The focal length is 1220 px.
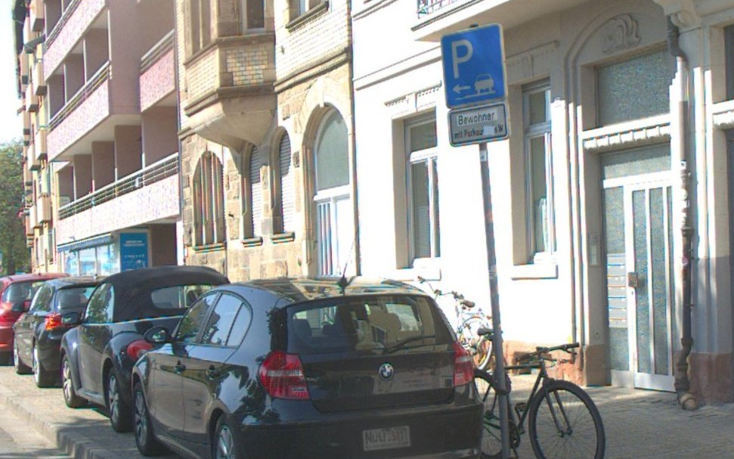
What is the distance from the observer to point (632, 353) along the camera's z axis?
12903 millimetres

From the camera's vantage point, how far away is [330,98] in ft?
64.3

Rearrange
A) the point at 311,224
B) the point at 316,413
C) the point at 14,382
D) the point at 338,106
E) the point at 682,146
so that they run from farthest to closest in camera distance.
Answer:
the point at 311,224
the point at 338,106
the point at 14,382
the point at 682,146
the point at 316,413

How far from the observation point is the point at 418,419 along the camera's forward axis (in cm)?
747

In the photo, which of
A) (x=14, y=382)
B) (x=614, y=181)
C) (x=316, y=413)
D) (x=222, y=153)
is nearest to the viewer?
(x=316, y=413)

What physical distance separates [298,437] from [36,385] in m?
10.9

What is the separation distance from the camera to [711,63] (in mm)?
11302

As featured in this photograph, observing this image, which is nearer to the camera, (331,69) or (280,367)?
(280,367)

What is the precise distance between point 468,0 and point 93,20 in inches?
867

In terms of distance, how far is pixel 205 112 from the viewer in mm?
23445

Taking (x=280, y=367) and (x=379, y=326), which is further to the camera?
(x=379, y=326)

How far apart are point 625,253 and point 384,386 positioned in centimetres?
618

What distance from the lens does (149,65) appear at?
3326 cm

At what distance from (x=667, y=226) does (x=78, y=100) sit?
31.9 meters

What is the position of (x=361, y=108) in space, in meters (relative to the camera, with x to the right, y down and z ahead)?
(-0.08, -1.73, 18.41)

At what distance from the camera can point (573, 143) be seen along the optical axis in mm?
13386

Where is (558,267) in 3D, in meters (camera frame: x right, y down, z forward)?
(2.13, 0.40, 13.56)

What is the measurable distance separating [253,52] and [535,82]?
8824 mm

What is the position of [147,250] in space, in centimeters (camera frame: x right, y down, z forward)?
(-672, 63, 3751)

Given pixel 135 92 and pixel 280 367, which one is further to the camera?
pixel 135 92

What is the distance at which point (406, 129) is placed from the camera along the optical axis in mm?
17502

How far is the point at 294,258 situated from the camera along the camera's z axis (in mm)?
21508

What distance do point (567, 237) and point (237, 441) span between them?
21.7 ft
